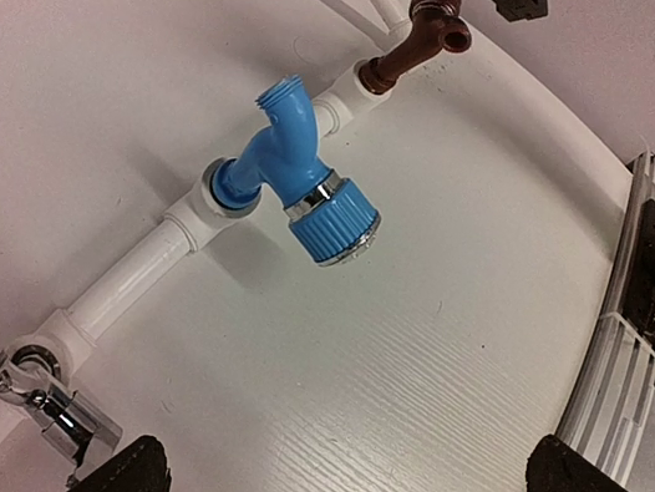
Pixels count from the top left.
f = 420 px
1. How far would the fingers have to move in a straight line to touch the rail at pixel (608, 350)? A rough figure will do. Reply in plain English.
The gap from the gripper tips to the rail at pixel (608, 350) is around 14 inches.
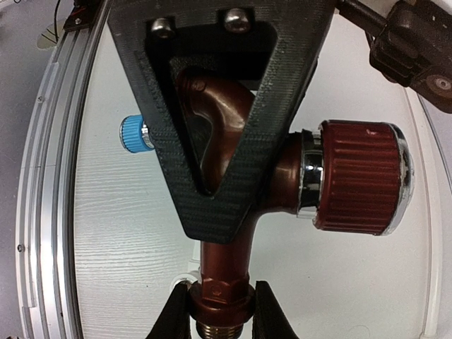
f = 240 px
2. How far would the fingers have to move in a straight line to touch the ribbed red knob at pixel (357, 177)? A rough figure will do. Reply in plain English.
The gap from the gripper tips to the ribbed red knob at pixel (357, 177) is around 3 inches.
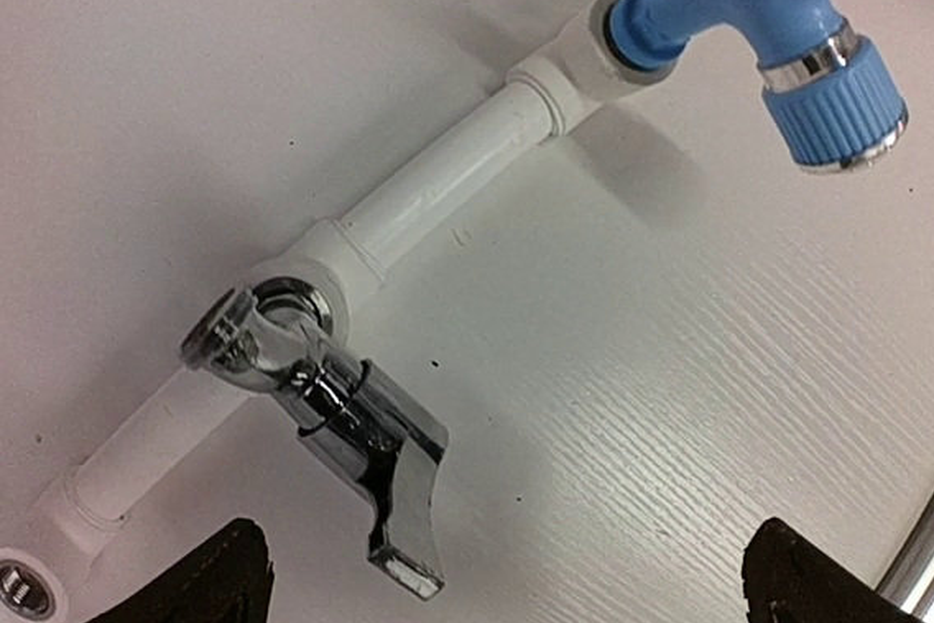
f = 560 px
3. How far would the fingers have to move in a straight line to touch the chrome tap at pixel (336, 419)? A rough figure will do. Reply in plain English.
The gap from the gripper tips to the chrome tap at pixel (336, 419) is around 3 inches.
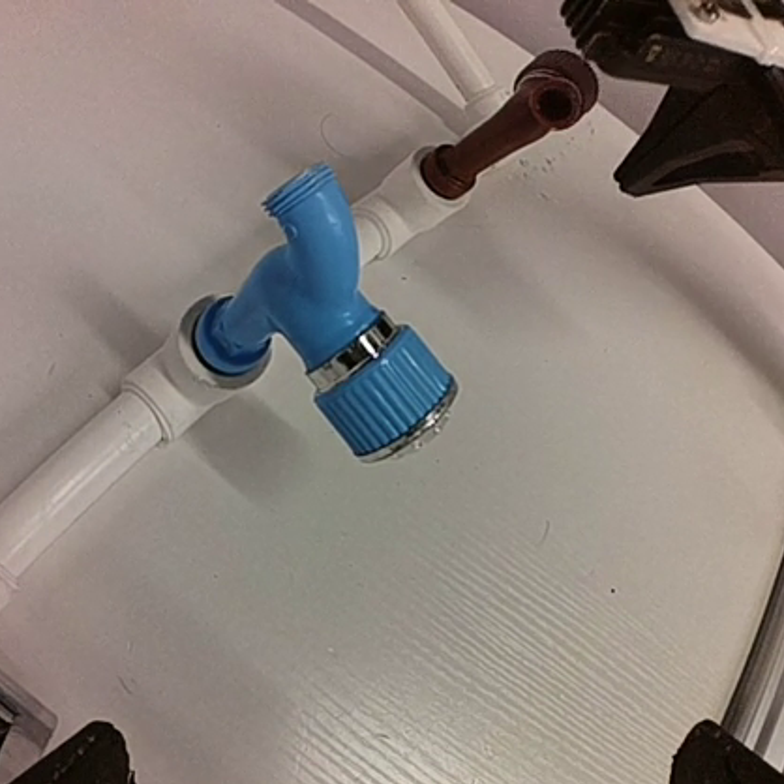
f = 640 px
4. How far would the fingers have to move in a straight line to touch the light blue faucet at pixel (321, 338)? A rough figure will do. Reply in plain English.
The gap from the gripper tips to the light blue faucet at pixel (321, 338) is around 5 inches.
